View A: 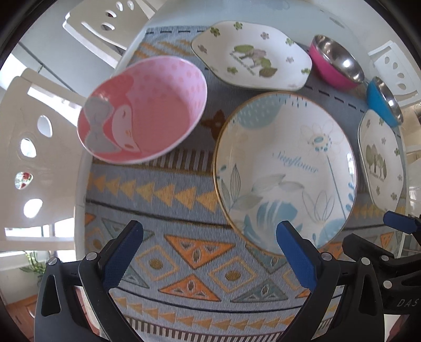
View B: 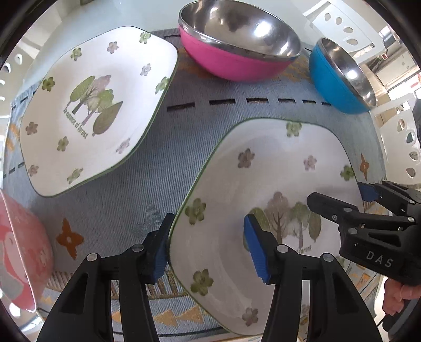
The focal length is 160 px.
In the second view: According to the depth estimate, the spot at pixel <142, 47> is 11.3 cm from the camera.
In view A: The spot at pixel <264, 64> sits 19.9 cm from the camera.
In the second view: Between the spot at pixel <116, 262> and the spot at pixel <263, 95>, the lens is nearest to the spot at pixel <116, 262>.
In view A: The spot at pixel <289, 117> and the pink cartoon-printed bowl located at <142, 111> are 18.8 cm apart.
